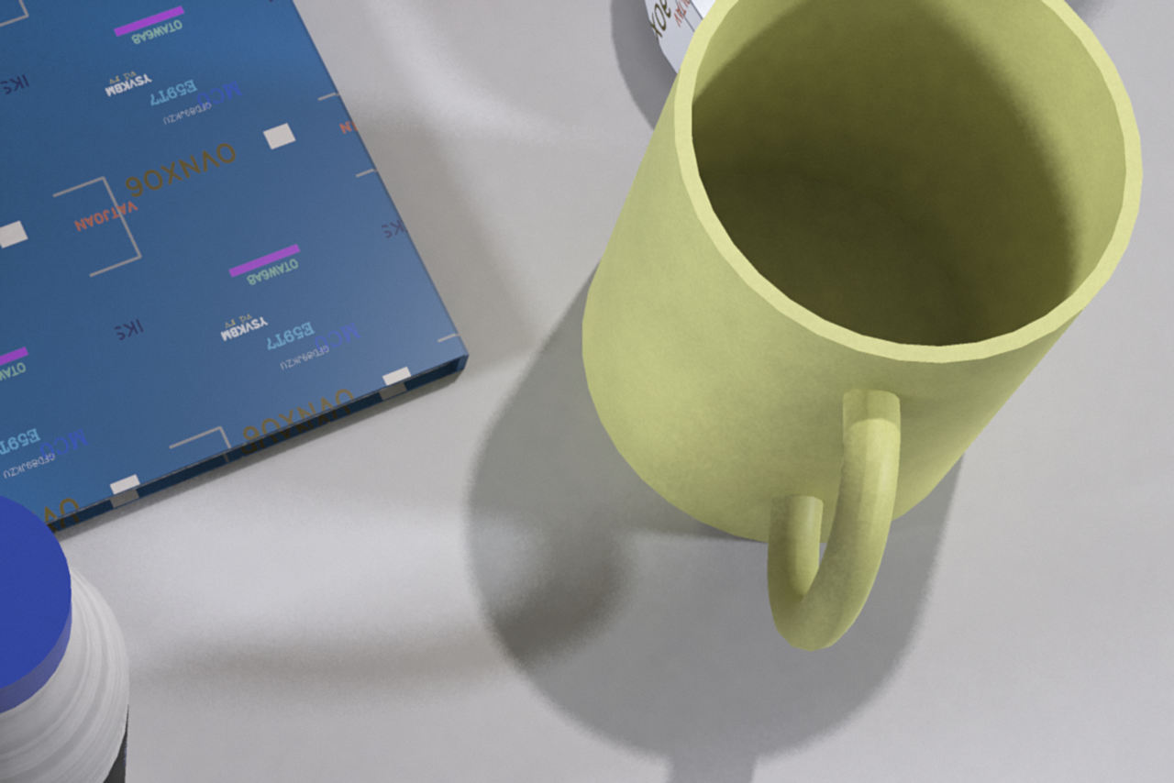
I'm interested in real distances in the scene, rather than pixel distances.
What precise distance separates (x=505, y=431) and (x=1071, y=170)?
0.126 meters

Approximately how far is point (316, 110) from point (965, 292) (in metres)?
0.140

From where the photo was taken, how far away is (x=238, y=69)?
589 millimetres

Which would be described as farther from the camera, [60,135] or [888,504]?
[60,135]

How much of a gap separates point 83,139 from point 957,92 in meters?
0.176

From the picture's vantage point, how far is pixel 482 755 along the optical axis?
0.554 meters

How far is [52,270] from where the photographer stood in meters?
0.566

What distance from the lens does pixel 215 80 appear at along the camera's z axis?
0.587 m

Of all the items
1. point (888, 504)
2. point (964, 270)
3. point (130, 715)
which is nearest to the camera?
point (888, 504)

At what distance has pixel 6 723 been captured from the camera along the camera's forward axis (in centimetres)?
41.1

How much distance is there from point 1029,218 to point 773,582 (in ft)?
0.288

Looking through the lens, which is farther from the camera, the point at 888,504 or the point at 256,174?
the point at 256,174

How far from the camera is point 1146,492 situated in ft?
1.960

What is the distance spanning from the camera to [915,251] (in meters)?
0.605

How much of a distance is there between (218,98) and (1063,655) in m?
0.207

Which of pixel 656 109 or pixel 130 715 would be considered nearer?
pixel 130 715

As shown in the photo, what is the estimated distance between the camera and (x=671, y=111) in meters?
0.500

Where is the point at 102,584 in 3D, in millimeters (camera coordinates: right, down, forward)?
(-94, 38, 554)

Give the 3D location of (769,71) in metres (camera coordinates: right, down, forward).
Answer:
(0.036, -0.063, 0.558)

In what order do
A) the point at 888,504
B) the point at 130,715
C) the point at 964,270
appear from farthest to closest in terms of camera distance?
the point at 964,270 → the point at 130,715 → the point at 888,504

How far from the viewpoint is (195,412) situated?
0.560 metres

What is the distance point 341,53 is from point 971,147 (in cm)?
13.6

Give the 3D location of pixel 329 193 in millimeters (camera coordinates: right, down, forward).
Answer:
(-53, -40, 582)
